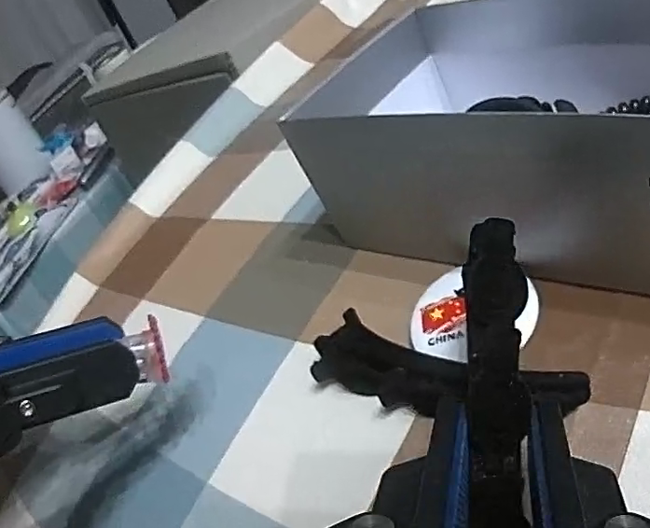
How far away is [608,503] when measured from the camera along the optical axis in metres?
0.076

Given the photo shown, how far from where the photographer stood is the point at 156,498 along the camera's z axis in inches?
7.77

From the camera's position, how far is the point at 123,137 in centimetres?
74.9

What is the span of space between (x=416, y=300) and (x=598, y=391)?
3.05 inches

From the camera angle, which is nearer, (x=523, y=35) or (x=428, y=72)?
(x=523, y=35)

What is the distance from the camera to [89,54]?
1.643m

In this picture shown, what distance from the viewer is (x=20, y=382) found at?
153mm

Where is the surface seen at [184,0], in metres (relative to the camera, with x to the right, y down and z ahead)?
(-0.797, -1.304, 2.681)

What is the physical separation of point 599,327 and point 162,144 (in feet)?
2.006

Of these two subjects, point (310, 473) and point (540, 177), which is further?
point (310, 473)

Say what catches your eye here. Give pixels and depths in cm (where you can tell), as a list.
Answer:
- ring (148,348)
- long black hair clip (492,310): 13.1 cm
- round white badge (439,327): 18.0 cm
- open grey box (578,178): 14.0 cm

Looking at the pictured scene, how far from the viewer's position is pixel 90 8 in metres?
2.979

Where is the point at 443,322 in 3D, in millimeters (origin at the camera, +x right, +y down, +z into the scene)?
(38, 19, 180)

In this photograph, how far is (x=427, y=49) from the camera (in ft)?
0.851

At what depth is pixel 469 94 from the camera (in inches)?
10.37

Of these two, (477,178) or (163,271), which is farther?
(163,271)

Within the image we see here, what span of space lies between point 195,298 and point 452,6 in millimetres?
182

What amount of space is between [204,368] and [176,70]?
0.385m
